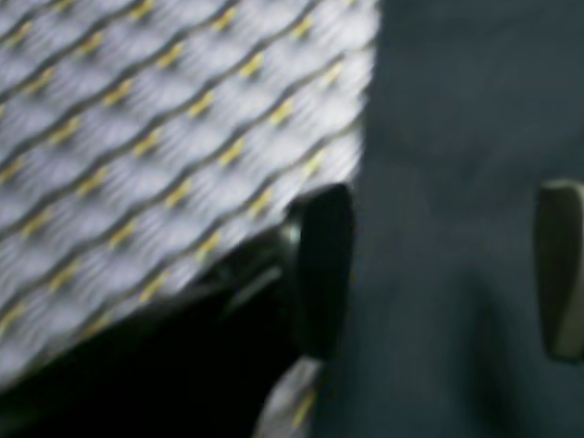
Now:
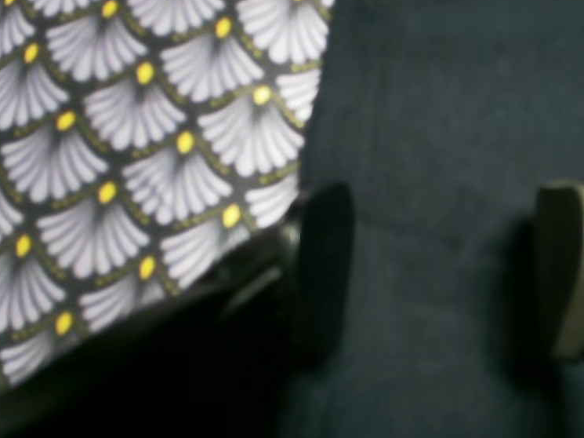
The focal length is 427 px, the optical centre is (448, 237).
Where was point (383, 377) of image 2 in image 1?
[422, 276]
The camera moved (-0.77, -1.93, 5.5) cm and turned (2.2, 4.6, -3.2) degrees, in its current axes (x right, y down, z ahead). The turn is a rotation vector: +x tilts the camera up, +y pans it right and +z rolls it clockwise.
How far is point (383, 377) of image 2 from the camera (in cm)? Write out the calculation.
Match in image 1: (422, 276)
Lens distortion: small
With the camera's turn undone = (422, 276) rotated by (-2.2, -4.6, 3.2) degrees = (385, 290)
Shift in y = 290 − 377 = -87 px
Pixels from centre = 290 − 237 = 53 px
Depth = (focal length × move down − pixels from centre × move ahead) ÷ shift = (427 × (-1.93) − 53 × 5.5) ÷ (-87) = (-824.11 − 291.5) ÷ (-87) = -1115.61 ÷ (-87) = 12.8 cm
